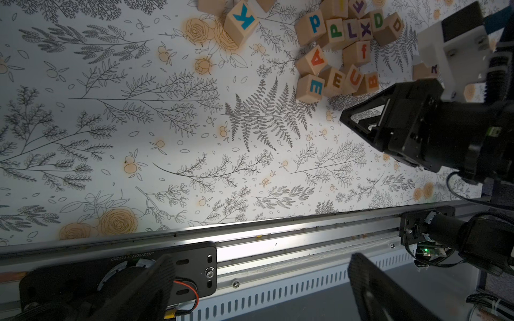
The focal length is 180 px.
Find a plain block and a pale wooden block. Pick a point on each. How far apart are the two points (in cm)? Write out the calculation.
Plain block: at (331, 75), depth: about 27.1 cm
Pale wooden block: at (309, 88), depth: about 26.0 cm
Gap in the image plane: about 4.2 cm
Depth gap = 27.1 - 26.0 = 1.1 cm
Straight-line distance = sqrt(gap in the image plane^2 + depth gap^2) = sqrt(4.2^2 + 1.1^2) = 4.3 cm
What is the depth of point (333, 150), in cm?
32.4
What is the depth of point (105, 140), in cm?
20.5
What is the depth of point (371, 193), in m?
0.368
